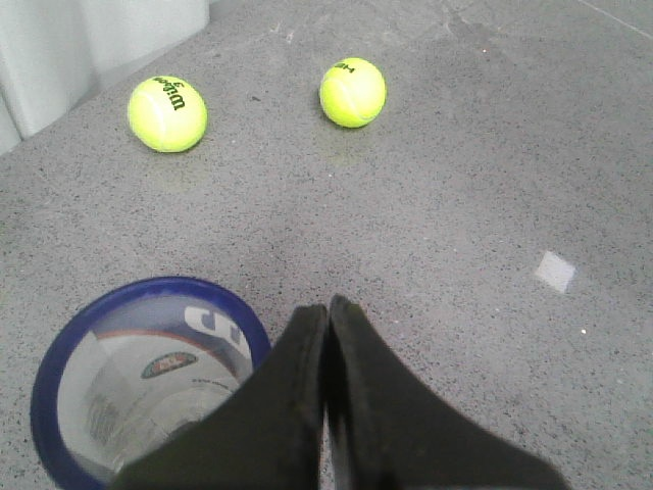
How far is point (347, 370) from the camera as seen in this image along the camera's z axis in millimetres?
88

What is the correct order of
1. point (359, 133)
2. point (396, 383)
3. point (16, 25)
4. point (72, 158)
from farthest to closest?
point (359, 133) > point (72, 158) > point (16, 25) > point (396, 383)

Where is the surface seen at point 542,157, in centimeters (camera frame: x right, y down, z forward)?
(23.3, -7.0, 54.6)

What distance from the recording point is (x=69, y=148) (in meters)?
0.461

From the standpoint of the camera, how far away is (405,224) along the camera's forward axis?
1.553ft

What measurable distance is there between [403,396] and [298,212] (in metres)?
0.388

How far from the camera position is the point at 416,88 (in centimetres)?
57.6

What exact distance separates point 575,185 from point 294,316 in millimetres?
502

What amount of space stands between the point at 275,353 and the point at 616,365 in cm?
43.3

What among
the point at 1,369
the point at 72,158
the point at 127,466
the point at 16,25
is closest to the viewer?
the point at 127,466

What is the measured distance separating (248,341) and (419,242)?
304mm

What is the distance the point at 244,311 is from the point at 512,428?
29.4 centimetres

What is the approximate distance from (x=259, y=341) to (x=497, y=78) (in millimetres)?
528

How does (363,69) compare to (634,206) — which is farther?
(634,206)

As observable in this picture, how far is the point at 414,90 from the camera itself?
22.57 inches

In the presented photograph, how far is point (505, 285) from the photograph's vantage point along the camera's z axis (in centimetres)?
45.4

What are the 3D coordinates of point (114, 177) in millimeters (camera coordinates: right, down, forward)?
(-191, -41, 452)

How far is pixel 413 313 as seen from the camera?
0.426 metres

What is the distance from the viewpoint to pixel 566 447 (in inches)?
15.24

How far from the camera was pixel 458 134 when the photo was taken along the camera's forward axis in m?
0.547

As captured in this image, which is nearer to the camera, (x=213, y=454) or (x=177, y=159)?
(x=213, y=454)

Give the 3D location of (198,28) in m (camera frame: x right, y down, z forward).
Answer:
(-0.146, -0.220, 0.570)

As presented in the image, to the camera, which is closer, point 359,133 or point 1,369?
point 1,369
